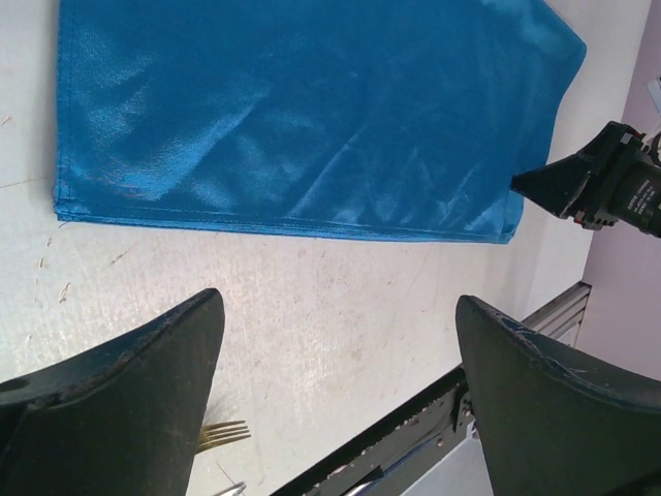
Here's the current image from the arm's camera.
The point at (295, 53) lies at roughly 10.9 in from the camera.
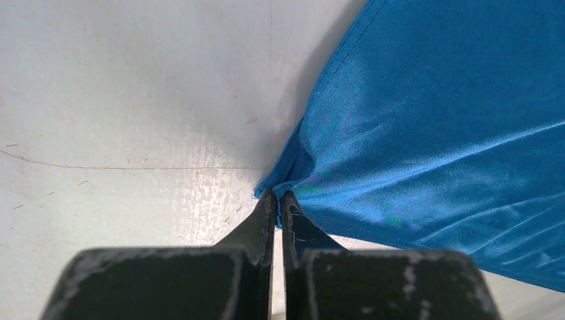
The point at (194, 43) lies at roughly 3.9 in from the camera.
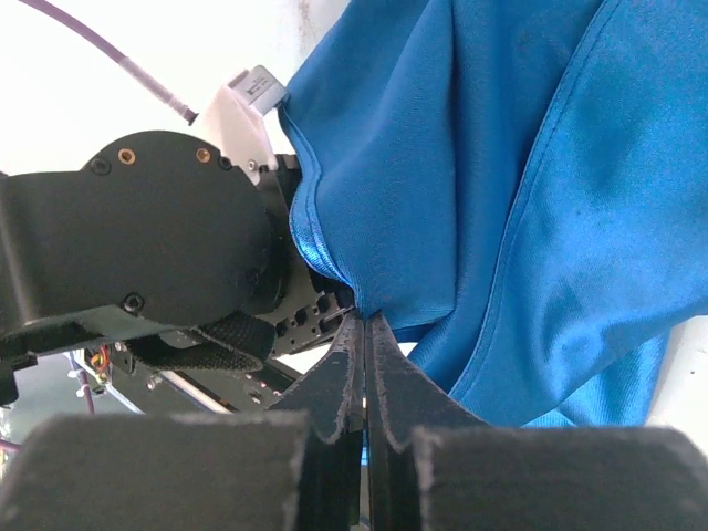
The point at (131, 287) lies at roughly 5.1 in from the camera.
